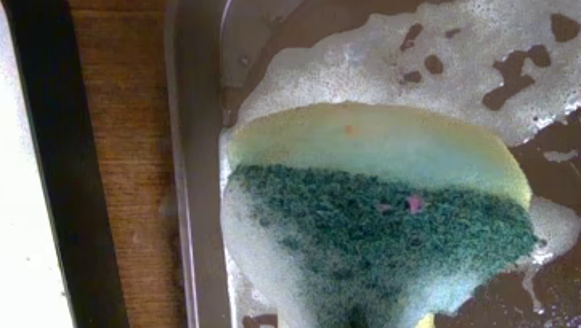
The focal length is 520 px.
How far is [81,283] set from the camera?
0.628ft

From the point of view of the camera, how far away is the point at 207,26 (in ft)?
0.584

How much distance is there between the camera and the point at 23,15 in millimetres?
161

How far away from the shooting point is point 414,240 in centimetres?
7.5

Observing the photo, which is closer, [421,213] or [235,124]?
[421,213]

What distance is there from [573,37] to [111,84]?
158 millimetres

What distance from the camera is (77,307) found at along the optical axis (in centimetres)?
19.8

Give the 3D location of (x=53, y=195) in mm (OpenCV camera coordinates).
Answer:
(-72, 10, 173)

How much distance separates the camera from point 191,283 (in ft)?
0.659

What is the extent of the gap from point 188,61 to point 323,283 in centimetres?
12.3

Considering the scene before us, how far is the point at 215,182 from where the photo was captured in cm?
19.5

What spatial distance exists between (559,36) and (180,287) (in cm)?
16.7

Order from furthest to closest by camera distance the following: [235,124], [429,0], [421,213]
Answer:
1. [235,124]
2. [429,0]
3. [421,213]

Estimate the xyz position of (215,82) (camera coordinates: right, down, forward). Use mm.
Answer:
(-25, -28, 184)

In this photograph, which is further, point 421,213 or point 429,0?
point 429,0

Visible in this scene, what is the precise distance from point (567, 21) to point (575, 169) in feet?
0.169

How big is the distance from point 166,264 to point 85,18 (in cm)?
9.4

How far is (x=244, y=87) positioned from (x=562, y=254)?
131 mm

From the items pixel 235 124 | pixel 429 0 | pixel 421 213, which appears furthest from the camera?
pixel 235 124

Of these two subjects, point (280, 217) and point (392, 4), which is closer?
point (280, 217)

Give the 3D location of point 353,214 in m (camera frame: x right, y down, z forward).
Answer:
(0.009, 0.007, 0.076)

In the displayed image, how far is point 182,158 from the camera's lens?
18.7cm

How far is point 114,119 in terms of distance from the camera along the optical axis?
0.643ft
